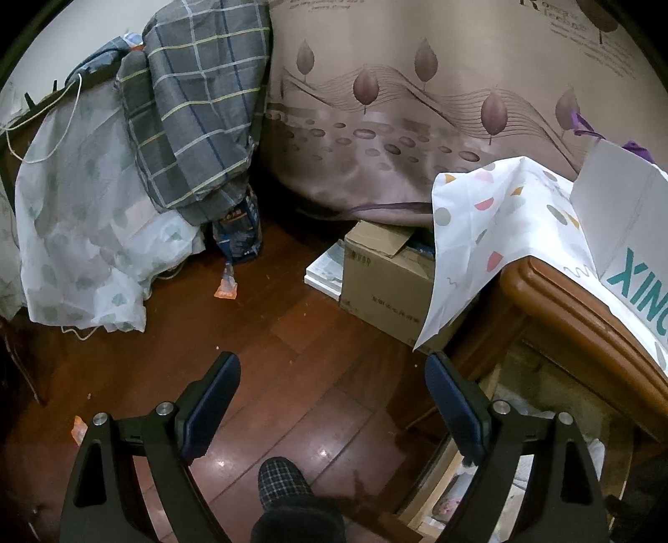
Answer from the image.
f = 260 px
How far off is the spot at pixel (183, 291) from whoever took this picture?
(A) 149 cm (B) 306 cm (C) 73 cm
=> C
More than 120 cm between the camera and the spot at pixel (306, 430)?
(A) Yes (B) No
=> B
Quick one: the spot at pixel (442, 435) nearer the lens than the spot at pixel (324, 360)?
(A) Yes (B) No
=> A
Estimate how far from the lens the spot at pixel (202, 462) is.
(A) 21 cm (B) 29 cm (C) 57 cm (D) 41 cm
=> D
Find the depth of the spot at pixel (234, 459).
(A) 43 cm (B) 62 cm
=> A
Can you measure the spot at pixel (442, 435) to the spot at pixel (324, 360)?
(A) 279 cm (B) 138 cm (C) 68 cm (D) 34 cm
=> D
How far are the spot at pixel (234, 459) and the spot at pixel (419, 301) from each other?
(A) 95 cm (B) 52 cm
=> B
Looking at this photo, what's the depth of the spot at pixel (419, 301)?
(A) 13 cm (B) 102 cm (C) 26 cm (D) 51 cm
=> D
